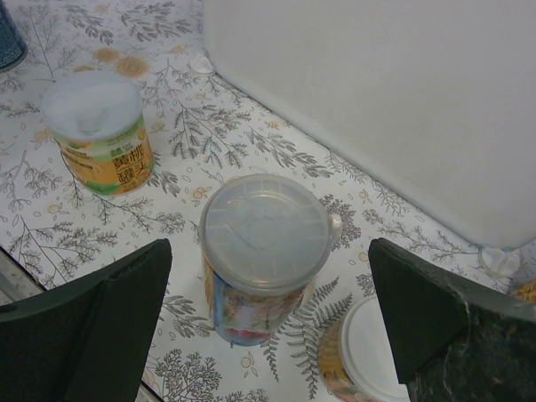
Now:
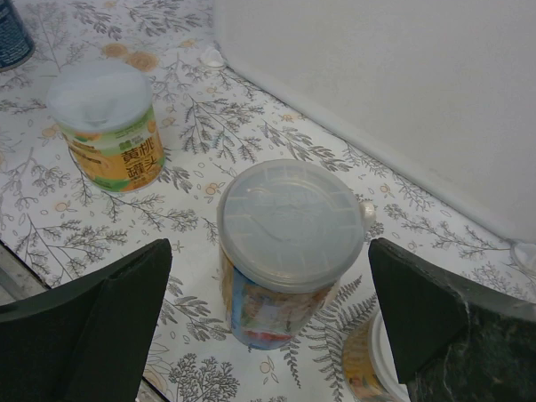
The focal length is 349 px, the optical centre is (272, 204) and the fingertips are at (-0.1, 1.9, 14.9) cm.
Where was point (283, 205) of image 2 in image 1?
[259, 216]
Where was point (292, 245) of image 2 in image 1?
[265, 254]
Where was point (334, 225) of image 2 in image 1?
[304, 235]
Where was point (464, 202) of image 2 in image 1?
[437, 208]
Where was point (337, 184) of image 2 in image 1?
[309, 197]
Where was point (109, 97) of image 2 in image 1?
[101, 106]
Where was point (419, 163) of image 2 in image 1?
[395, 171]
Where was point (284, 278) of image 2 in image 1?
[258, 283]
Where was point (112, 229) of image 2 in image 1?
[103, 231]
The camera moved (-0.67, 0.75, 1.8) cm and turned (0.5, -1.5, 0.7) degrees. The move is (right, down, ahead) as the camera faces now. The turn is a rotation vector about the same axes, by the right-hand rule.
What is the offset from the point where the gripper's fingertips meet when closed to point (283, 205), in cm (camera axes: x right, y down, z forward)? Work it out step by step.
In image 1: (259, 216)
Lens distortion: small
Corrected for the turn = (259, 216) rotated by (-0.5, 1.5, -0.7) degrees = (268, 219)
Parallax in x = 268 − 283 = -15 px
Pixels from centre = 268 − 272 = -4 px
Depth = (focal length × move right − pixels from centre × move ahead) ÷ parallax = (349 × (-0.67) − (-4) × 1.8) ÷ (-15) = (-233.83 − (-7.2)) ÷ (-15) = -226.63 ÷ (-15) = 15.1 cm
Right of the camera = (x − centre x) × depth ÷ focal length = (283 − 272) × 15.1 ÷ 349 = 0.5 cm
Down from the camera = (y − centre y) × depth ÷ focal length = (205 − 204) × 15.1 ÷ 349 = 0.0 cm
Offset = (right, down, depth) − fingertips = (0.5, 0.0, 15.1) − (-0.1, 1.9, 14.9) = (0.6, -1.9, 0.2) cm
If I closed now, would that point be between the fingertips? maybe
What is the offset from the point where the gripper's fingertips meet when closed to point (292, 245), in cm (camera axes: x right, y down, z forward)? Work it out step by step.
In image 1: (265, 254)
Lens distortion: small
Corrected for the turn = (265, 254) rotated by (-0.5, 1.5, -0.7) degrees = (275, 257)
Parallax in x = 275 − 292 = -17 px
Pixels from centre = 275 − 272 = 3 px
Depth = (focal length × move right − pixels from centre × move ahead) ÷ parallax = (349 × (-0.67) − 3 × 1.8) ÷ (-17) = (-233.83 − 5.4) ÷ (-17) = -239.23 ÷ (-17) = 14.1 cm
Right of the camera = (x − centre x) × depth ÷ focal length = (292 − 272) × 14.1 ÷ 349 = 0.8 cm
Down from the camera = (y − centre y) × depth ÷ focal length = (245 − 204) × 14.1 ÷ 349 = 1.7 cm
Offset = (right, down, depth) − fingertips = (0.8, 1.7, 14.1) − (-0.1, 1.9, 14.9) = (0.9, -0.2, -0.8) cm
If I closed now, would that point be between the fingertips? yes
